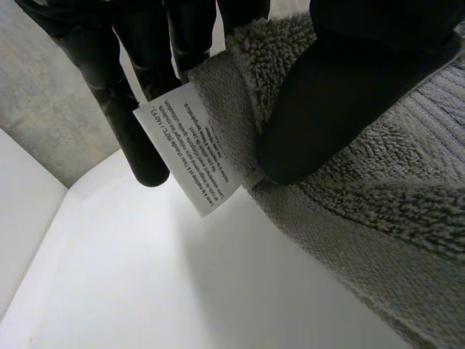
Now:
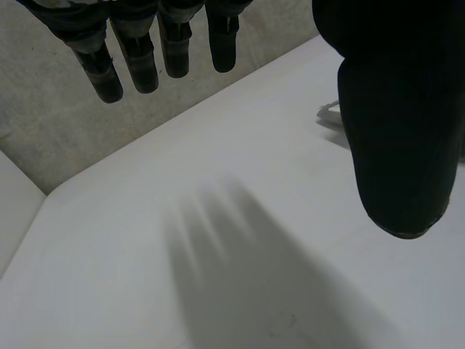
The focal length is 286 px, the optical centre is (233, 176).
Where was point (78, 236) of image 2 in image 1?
[102, 240]
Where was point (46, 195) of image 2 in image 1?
[67, 188]
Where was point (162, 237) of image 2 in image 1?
[222, 244]
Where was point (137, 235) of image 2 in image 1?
[182, 240]
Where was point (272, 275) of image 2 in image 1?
out of view
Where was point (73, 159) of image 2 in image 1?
[94, 146]
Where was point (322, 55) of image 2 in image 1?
out of view
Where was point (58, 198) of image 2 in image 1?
[80, 191]
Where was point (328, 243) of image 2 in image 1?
out of view
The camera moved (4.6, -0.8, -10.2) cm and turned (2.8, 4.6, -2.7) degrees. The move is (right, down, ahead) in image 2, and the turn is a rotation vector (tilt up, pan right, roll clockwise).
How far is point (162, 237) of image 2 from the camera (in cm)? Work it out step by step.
Same point in image 1: (222, 244)
Lens distortion: small
With the camera's turn undone = (222, 244) rotated by (-2.8, -4.6, 2.7) degrees = (195, 258)
Parallax in x = 195 - 162 = 33 px
Pixels from centre = 195 - 233 = -38 px
Depth = (focal length · move right - pixels from centre · move ahead) / parallax = (286 · 4.6 - (-38) · (-10.2)) / 33 = (1315.6 - 387.6) / 33 = 928 / 33 = 28.1 cm
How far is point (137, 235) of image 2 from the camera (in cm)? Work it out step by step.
Same point in image 1: (182, 240)
Lens distortion: small
With the camera's turn undone = (182, 240) rotated by (-2.8, -4.6, 2.7) degrees = (154, 253)
Parallax in y = 253 - 235 = 18 px
Pixels from centre = 253 - 176 = 77 px
Depth = (focal length · move down - pixels from centre · move ahead) / parallax = (286 · (-0.8) - 77 · (-10.2)) / 18 = (-228.8 - (-785.4)) / 18 = 556.6 / 18 = 30.9 cm
